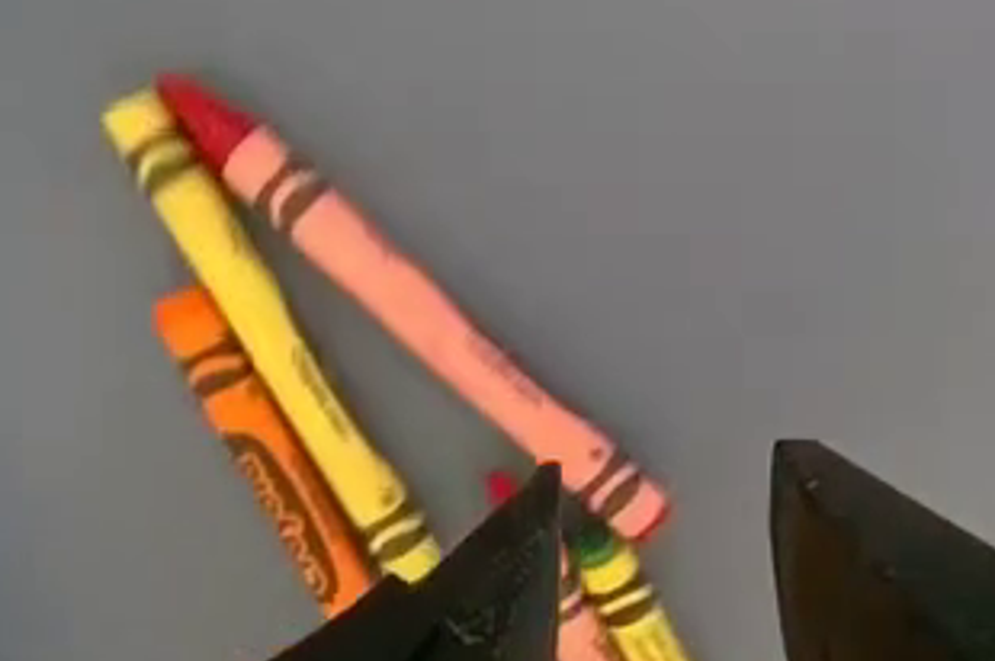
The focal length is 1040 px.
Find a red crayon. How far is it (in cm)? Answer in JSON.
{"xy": [284, 187], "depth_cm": 13.2}
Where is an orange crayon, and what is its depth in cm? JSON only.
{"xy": [239, 409], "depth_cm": 13.6}
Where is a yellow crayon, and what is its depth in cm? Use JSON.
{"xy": [197, 216], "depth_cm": 13.0}
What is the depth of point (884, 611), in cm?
7.2
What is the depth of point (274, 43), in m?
0.134
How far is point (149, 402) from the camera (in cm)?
14.4
